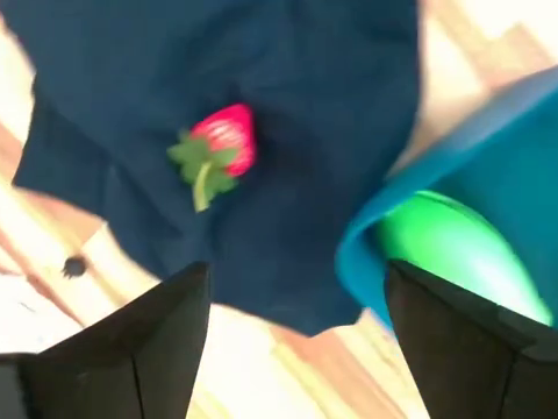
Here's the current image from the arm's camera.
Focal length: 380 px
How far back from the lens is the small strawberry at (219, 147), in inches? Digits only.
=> 6.7
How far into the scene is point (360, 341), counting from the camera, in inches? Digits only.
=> 9.4
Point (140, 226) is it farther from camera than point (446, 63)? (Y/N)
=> Y.
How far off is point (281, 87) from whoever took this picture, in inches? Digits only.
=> 7.1
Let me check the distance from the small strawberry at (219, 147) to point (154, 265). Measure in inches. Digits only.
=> 3.8
